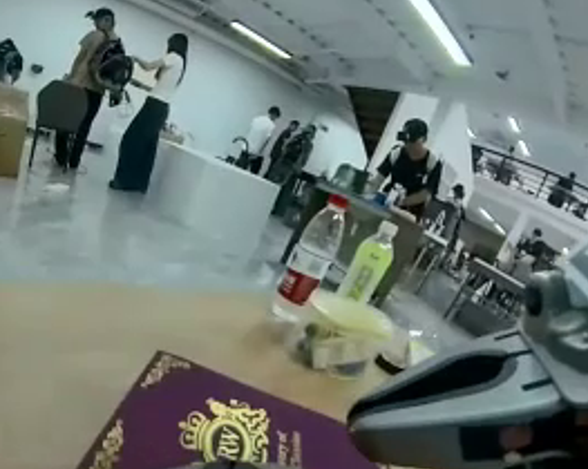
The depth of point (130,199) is 2.76 meters.
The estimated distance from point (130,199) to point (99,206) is 0.53 meters.
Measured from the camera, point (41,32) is 3.85 meters away.
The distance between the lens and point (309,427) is 0.25 meters.
